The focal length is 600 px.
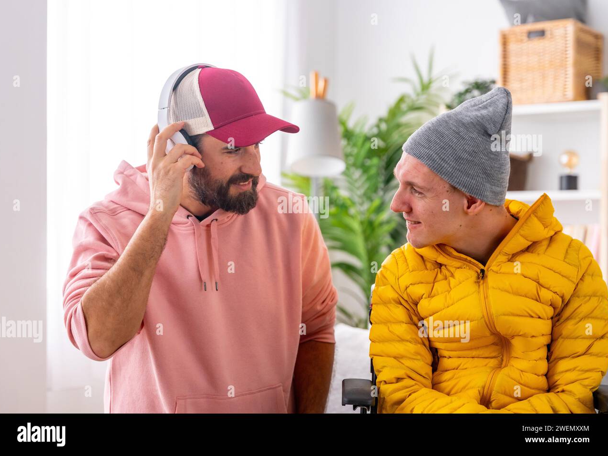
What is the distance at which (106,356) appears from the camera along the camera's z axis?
107cm

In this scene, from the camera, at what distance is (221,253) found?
1.25 meters

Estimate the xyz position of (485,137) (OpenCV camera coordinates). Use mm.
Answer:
(342, -170, 1121)

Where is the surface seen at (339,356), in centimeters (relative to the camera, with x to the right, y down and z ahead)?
(11, 41, 189)

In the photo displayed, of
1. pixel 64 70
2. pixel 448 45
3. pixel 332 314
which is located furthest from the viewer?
pixel 448 45

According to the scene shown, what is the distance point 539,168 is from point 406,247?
2.30m

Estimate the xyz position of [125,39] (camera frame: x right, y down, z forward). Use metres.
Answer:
(-0.66, -0.69, 2.20)

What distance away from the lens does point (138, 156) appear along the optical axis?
2238mm

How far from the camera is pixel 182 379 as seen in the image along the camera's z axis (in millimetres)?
1181

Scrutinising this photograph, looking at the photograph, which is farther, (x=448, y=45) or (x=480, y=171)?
(x=448, y=45)

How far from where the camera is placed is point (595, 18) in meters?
3.14

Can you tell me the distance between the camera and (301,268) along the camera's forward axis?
4.40 ft

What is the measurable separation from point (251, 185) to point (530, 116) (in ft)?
7.86

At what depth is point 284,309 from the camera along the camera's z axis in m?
1.30

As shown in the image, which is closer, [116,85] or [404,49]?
[116,85]

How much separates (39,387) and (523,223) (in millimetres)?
1042

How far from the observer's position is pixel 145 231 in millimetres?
1041

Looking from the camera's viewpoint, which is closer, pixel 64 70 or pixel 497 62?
pixel 64 70

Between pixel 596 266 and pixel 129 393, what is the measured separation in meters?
0.97

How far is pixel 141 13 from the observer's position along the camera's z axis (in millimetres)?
2261

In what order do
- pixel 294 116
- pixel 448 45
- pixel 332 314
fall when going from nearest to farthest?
1. pixel 332 314
2. pixel 294 116
3. pixel 448 45

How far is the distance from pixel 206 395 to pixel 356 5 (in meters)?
3.20

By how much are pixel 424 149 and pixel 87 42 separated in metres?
1.44
